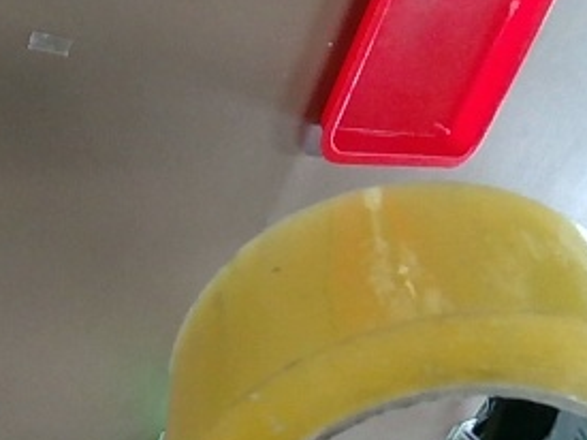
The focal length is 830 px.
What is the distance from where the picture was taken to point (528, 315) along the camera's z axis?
130 mm

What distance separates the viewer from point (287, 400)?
0.132 meters

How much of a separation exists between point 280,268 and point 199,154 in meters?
0.577

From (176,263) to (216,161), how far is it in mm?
110

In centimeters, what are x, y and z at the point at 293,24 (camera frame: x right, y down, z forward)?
(-0.1, -16.7, 71.4)

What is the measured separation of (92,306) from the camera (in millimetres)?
739

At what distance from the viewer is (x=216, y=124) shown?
0.718m

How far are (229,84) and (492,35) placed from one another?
0.357m

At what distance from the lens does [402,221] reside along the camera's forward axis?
0.503 feet

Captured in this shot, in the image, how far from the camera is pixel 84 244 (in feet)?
2.266

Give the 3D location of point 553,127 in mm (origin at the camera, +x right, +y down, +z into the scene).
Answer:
(351, -125, 1136)

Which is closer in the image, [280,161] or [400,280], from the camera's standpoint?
[400,280]

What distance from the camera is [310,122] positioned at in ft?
2.622

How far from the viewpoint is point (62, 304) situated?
71.3 cm

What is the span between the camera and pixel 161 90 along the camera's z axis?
65.6cm

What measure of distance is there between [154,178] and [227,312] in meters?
0.560

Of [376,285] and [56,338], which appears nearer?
[376,285]

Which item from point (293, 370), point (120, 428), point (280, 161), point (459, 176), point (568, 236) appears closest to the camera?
point (293, 370)

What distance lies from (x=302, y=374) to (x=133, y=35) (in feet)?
1.708

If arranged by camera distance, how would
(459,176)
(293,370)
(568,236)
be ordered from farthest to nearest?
(459,176)
(568,236)
(293,370)

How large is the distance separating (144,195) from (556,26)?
1.850 feet

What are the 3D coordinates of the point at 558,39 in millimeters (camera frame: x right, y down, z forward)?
(318, -217, 1015)

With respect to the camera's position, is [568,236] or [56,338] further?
[56,338]
